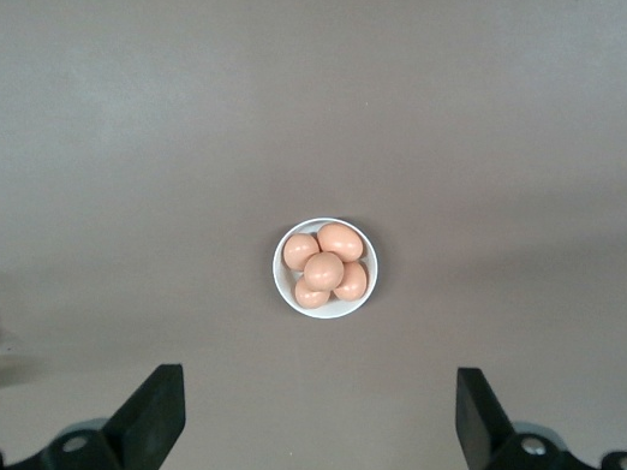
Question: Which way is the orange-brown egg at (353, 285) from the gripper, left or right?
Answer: Right

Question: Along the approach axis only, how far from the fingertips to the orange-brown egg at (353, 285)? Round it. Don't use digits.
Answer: Thirty-five centimetres

